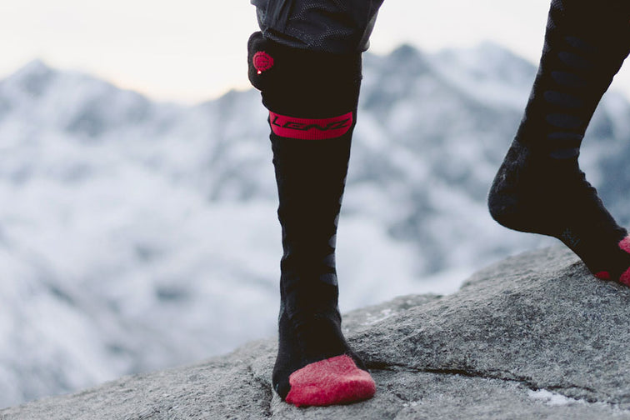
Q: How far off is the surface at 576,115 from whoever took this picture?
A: Roughly 50.9 inches from the viewpoint.
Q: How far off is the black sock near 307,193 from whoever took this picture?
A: Roughly 46.9 inches from the viewpoint.
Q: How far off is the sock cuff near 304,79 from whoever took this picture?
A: Roughly 44.1 inches from the viewpoint.
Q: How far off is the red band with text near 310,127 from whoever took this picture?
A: Roughly 45.5 inches from the viewpoint.
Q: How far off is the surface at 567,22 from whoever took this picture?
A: Roughly 49.1 inches from the viewpoint.
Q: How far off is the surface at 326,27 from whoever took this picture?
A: Roughly 42.2 inches from the viewpoint.
